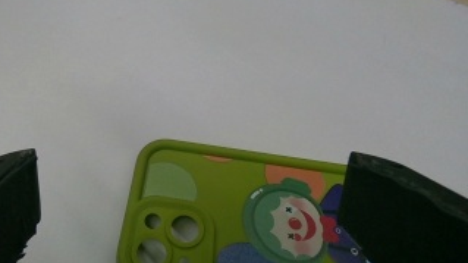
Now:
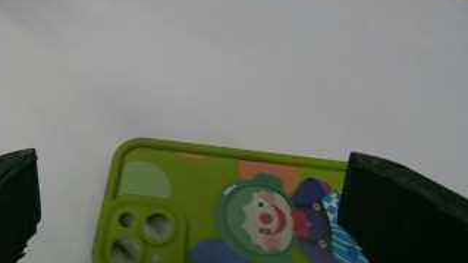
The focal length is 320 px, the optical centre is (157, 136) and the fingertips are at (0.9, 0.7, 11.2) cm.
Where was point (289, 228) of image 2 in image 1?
[319, 234]
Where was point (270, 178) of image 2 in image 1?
[298, 183]
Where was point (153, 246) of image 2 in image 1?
[180, 248]
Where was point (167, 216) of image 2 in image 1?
[194, 219]
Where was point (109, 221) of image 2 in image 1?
[134, 222]
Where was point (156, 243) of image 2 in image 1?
[183, 245]
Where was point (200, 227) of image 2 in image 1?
[227, 230]
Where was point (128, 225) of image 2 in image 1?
[154, 226]
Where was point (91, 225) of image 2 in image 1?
[115, 226]
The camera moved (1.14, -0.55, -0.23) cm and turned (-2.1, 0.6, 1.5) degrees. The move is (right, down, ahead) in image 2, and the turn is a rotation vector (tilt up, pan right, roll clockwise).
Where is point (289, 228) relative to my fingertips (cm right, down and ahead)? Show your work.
Match in image 1: (319, 234)
Lens distortion: small
With the camera's turn undone = (319, 234) rotated by (2.1, -0.6, -1.5) degrees = (316, 217)
Shift in x = 316 - 289 = 27 px
Pixels from centre = 316 - 157 = 159 px
Depth = (focal length · move right - pixels from centre · move ahead) / shift = (320 · 1.14 - 159 · (-0.23)) / 27 = (364.8 - (-36.57)) / 27 = 401.37 / 27 = 14.9 cm
Right of the camera = (x - centre x) · depth / focal length = (289 - 157) · 14.9 / 320 = 6.1 cm
Down from the camera = (y - centre y) · depth / focal length = (228 - 136) · 14.9 / 320 = 4.3 cm
Offset = (right, down, depth) - fingertips = (6.1, 4.3, 14.9) - (0.9, 0.7, 11.2) = (5.2, 3.6, 3.7) cm
If I closed now, would that point be between the fingertips? no
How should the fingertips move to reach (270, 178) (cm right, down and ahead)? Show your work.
Match in image 1: (298, 183)
Lens distortion: small
With the camera's turn undone = (298, 183) rotated by (2.1, -0.6, -1.5) degrees = (294, 167)
Shift in x = 294 - 270 = 24 px
Pixels from centre = 294 - 157 = 137 px
Depth = (focal length · move right - pixels from centre · move ahead) / shift = (320 · 1.14 - 137 · (-0.23)) / 24 = (364.8 - (-31.51)) / 24 = 396.31 / 24 = 16.5 cm
Right of the camera = (x - centre x) · depth / focal length = (270 - 157) · 16.5 / 320 = 5.8 cm
Down from the camera = (y - centre y) · depth / focal length = (178 - 136) · 16.5 / 320 = 2.2 cm
Offset = (right, down, depth) - fingertips = (5.8, 2.2, 16.5) - (0.9, 0.7, 11.2) = (4.9, 1.5, 5.3) cm
If I closed now, would that point be between the fingertips? no
